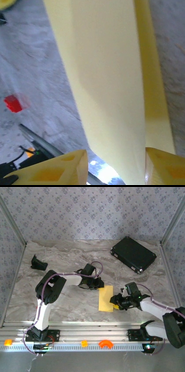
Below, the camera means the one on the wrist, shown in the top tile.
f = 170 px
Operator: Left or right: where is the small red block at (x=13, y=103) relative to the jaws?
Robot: left
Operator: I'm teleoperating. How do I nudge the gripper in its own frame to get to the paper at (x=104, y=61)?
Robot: left: 0.7 cm / up: 4.2 cm / forward: 4.2 cm
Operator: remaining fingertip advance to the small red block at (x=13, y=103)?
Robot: 30.4 cm
